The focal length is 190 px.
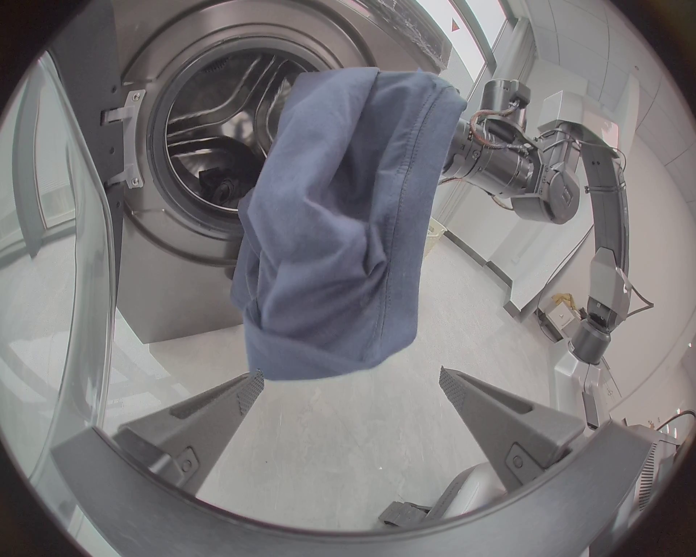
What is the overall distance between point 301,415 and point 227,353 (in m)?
0.244

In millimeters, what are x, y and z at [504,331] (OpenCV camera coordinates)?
(1100, 377, 1052)

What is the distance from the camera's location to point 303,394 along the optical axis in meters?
0.422

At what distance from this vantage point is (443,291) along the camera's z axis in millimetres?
1111

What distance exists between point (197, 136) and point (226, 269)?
1.179ft

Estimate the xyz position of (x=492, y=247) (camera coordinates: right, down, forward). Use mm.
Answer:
(1767, -372, 1915)

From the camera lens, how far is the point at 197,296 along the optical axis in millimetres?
332

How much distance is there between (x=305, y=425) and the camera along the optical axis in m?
0.364

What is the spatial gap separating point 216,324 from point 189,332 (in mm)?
76

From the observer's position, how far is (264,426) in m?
0.330

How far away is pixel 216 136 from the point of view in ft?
1.121

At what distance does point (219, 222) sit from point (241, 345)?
335 millimetres

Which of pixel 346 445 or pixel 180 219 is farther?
pixel 346 445

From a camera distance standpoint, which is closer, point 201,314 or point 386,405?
point 201,314

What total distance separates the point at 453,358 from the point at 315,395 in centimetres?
60.3

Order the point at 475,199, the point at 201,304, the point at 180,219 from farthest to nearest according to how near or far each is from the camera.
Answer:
the point at 475,199, the point at 201,304, the point at 180,219

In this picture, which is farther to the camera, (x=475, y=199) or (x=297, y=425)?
(x=475, y=199)

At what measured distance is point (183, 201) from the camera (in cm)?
21.8

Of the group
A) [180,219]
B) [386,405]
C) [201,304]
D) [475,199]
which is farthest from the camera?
[475,199]

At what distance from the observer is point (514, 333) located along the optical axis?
1102 mm

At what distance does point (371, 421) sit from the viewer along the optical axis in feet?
1.387

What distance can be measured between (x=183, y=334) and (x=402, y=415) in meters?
0.638

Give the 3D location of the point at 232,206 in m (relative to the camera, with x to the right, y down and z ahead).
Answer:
(-0.263, -0.164, 0.373)
